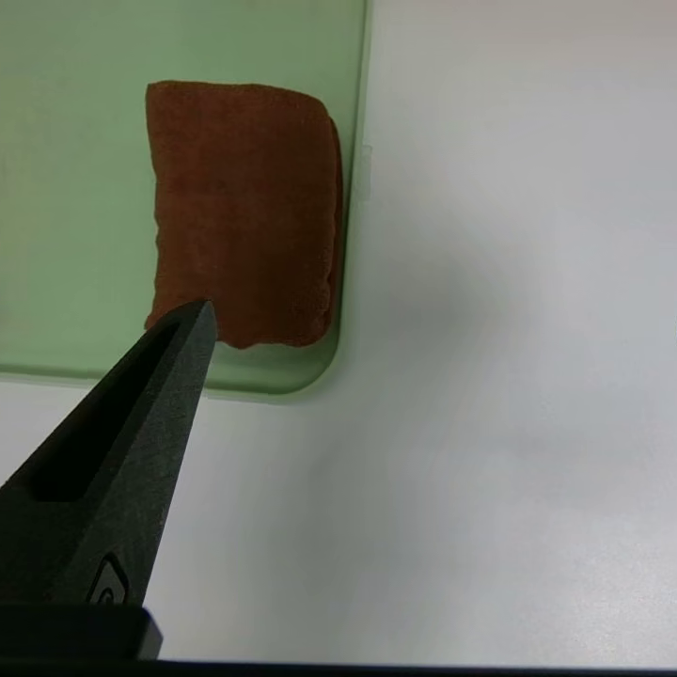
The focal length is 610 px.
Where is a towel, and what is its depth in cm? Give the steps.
Location: (243, 208)
Edges: (243, 84), (244, 347)
Apparent size = √((244 − 243)² + (347 − 84)²) = 263 px
Actual size ≈ 12.1 cm
Distance = focal length × actual size / apparent size = 610 × 12.1 / 263 = 28.1 cm
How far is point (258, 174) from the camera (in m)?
0.276
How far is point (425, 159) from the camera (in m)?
0.327
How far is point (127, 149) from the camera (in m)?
0.350
